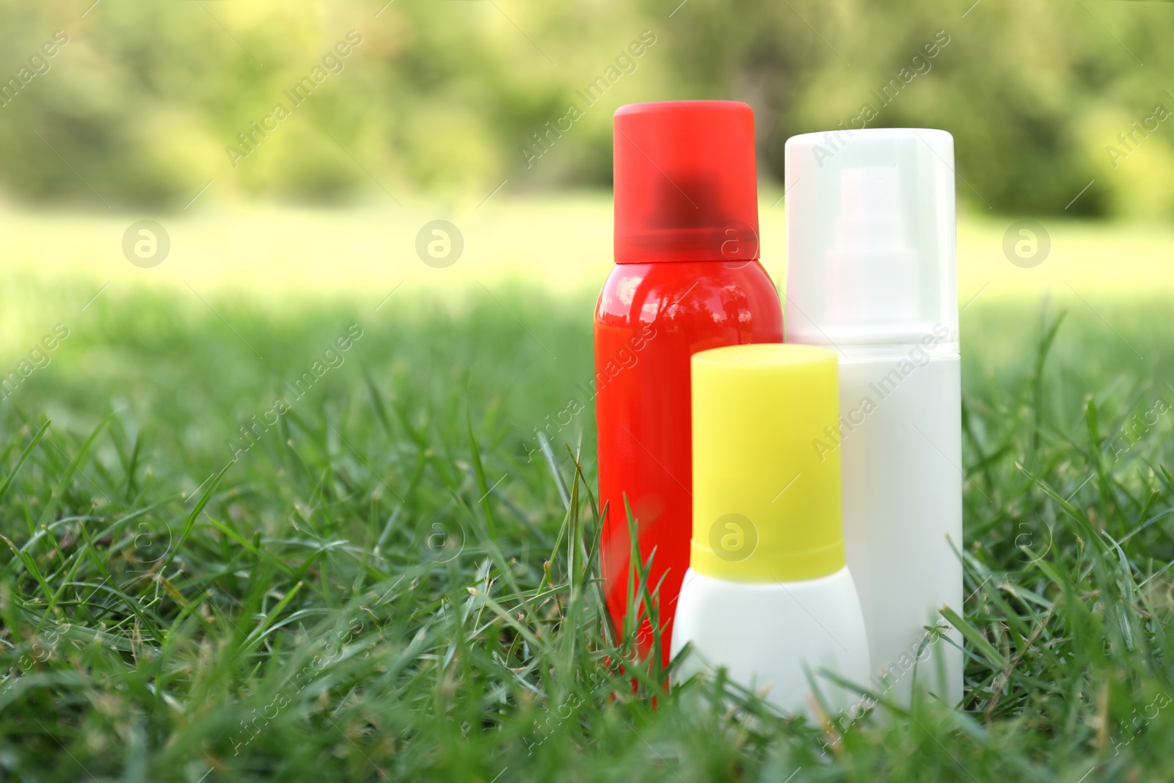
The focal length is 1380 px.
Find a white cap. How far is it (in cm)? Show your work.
Location: (872, 236)
Endpoints: (866, 344), (876, 128)
Size in pixels = sqrt((876 - 866)**2 + (344 - 128)**2) = 216 px
True size ~ 5.7 cm
Distance = focal length * true size / size in pixels = 1380 * 5.7 / 216 = 36.4 cm
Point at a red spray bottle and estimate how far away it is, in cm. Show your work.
Location: (669, 322)
Endpoints: (641, 655), (698, 101)
Size in pixels = sqrt((698 - 641)**2 + (655 - 101)**2) = 557 px
True size ~ 15.1 cm
Distance = focal length * true size / size in pixels = 1380 * 15.1 / 557 = 37.4 cm
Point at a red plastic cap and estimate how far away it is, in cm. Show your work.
Location: (686, 182)
Endpoints: (684, 101), (687, 260)
Size in pixels = sqrt((687 - 684)**2 + (260 - 101)**2) = 159 px
True size ~ 4.3 cm
Distance = focal length * true size / size in pixels = 1380 * 4.3 / 159 = 37.3 cm
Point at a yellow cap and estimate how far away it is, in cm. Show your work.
Location: (767, 463)
Endpoints: (764, 346), (767, 580)
Size in pixels = sqrt((767 - 764)**2 + (580 - 346)**2) = 234 px
True size ~ 5.8 cm
Distance = focal length * true size / size in pixels = 1380 * 5.8 / 234 = 34.2 cm
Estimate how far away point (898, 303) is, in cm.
36.2
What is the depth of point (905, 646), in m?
0.367
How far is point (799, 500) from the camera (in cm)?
34.2
